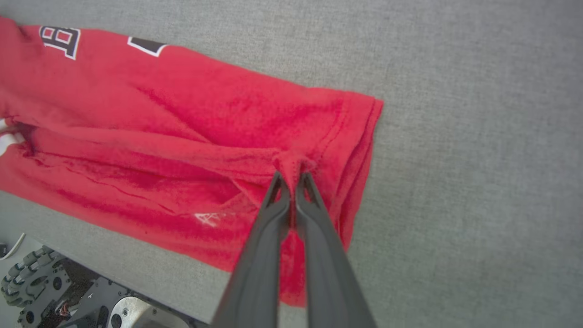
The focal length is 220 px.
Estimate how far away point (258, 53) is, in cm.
15.3
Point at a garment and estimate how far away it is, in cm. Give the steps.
Position in the image: (152, 132)
Endpoints: (145, 241), (195, 52)
Size in the image = sqrt((195 - 145)**2 + (241 - 52)**2) = 196 px
True size ~ 13.5 cm
Distance from the camera = focal length * true size / size in the image = 220 * 13.5 / 196 = 15.2 cm
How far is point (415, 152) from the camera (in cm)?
13.1
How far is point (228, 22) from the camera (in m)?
0.161
